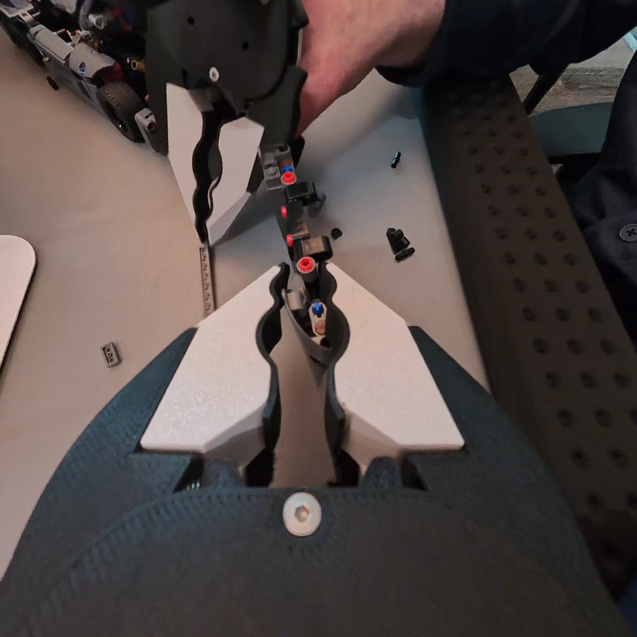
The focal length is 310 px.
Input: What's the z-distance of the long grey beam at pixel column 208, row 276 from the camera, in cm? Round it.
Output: 23 cm
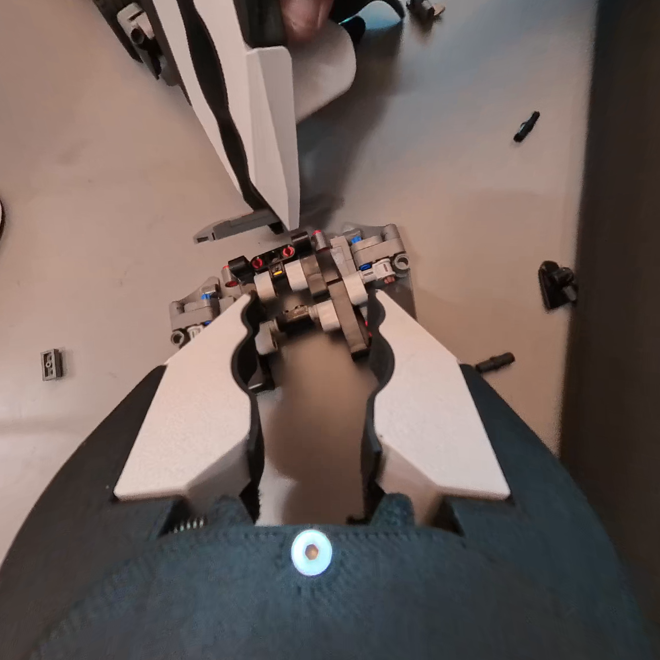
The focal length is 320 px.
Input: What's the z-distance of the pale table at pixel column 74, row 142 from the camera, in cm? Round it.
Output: 20 cm
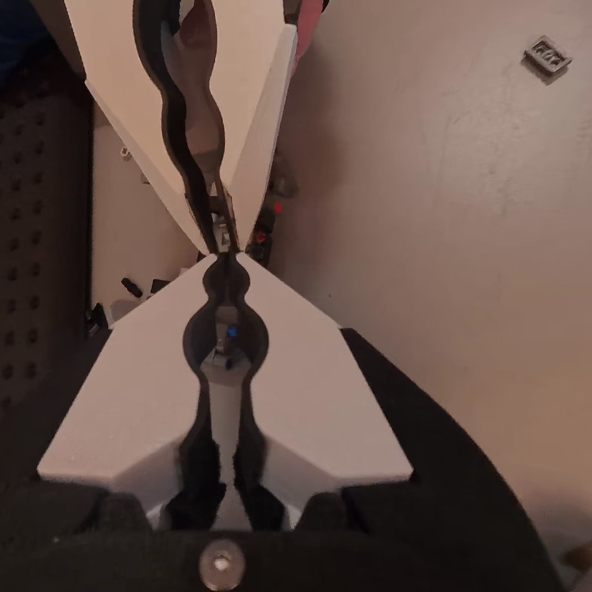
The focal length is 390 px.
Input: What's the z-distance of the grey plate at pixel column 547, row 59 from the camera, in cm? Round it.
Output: 18 cm
